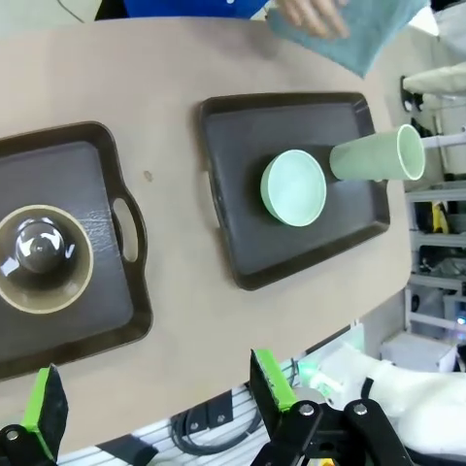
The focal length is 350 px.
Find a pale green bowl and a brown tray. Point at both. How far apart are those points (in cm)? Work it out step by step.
Pale green bowl: at (293, 184), depth ≈ 50.8 cm
Brown tray: at (64, 167), depth ≈ 42.2 cm
Difference in the image plane ≈ 31.5 cm
Depth difference = 50.8 − 42.2 = 8.6 cm
Total distance = √(difference in the image plane² + depth difference²) = √(31.5² + 8.6²) = 32.7 cm
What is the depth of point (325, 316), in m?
0.615
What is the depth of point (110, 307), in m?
0.454
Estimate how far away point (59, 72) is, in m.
0.414
